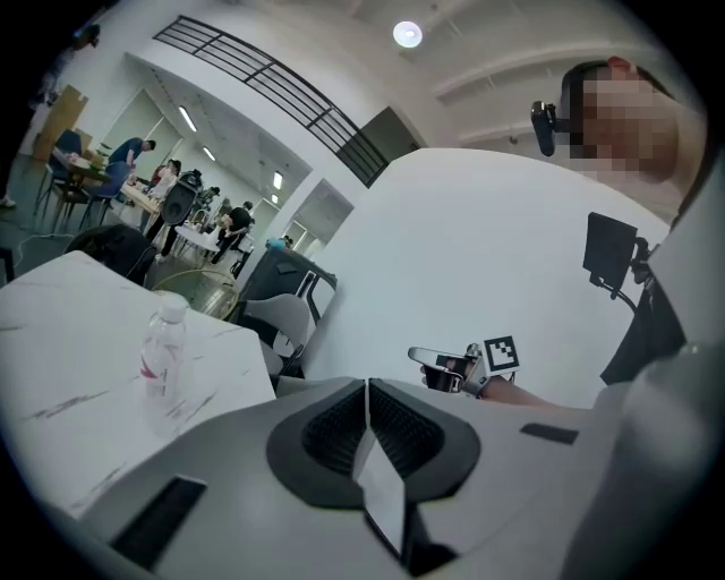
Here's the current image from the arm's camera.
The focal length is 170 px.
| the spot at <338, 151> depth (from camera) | 248.3 centimeters |
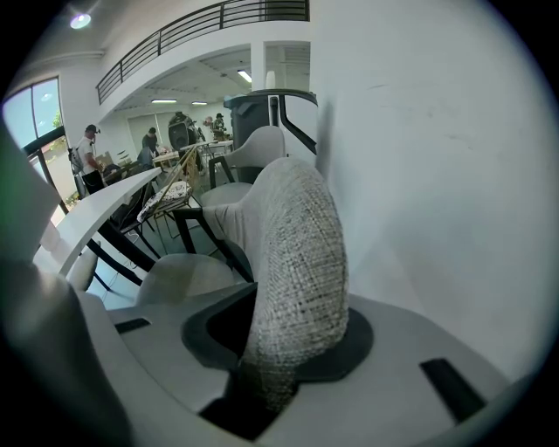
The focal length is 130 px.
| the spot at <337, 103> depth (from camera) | 67.8 centimeters |
